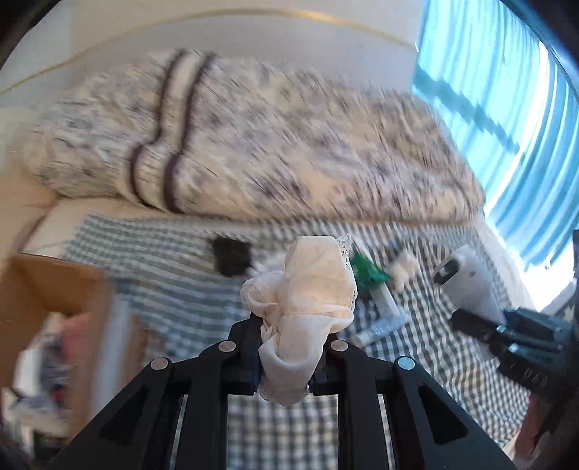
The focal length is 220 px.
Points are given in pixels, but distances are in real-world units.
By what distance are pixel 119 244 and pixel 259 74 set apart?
23.88 inches

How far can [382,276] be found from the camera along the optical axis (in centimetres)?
32.9

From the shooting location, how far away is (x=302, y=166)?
0.429 m

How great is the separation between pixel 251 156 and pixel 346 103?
0.353m

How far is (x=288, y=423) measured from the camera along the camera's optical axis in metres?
0.201

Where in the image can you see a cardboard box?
(54, 289)

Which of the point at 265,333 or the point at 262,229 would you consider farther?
the point at 262,229

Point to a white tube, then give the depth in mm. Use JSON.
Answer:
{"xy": [380, 325], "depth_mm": 291}

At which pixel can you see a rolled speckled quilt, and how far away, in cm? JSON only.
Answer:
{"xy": [271, 145], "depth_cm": 48.2}

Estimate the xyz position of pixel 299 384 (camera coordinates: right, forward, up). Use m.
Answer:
(0.007, 0.072, -0.051)

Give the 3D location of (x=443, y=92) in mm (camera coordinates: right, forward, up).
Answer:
(1039, 877, 996)

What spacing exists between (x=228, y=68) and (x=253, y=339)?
74.4cm

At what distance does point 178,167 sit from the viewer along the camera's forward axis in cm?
38.7

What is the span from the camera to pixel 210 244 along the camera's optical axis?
37.6 centimetres

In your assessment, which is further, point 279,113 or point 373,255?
point 279,113

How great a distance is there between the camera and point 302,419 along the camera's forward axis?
0.205 meters

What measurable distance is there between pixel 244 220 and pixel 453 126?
63.12 inches

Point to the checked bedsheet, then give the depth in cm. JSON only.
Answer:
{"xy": [188, 289], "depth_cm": 31.7}

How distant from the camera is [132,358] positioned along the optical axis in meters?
0.189

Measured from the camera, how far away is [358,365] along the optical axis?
0.064m

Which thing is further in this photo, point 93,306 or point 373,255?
point 373,255
